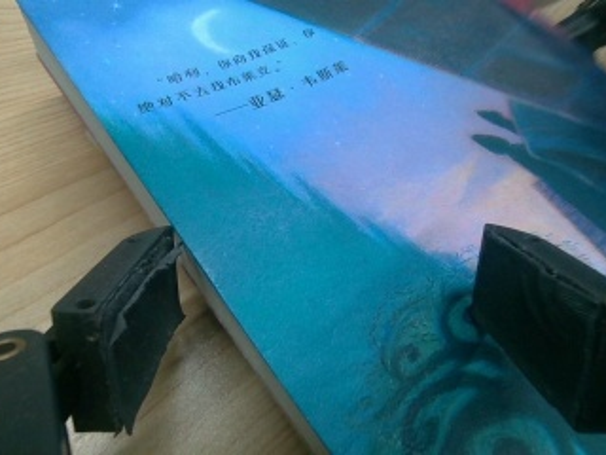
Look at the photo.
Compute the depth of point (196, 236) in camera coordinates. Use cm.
8.7 centimeters
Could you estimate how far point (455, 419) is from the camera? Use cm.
8.1 centimeters
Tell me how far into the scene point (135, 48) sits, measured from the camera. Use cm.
11.2 centimeters
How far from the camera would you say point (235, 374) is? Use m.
0.115 meters
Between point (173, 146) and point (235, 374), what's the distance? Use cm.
6.5 centimeters
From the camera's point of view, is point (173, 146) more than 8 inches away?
No
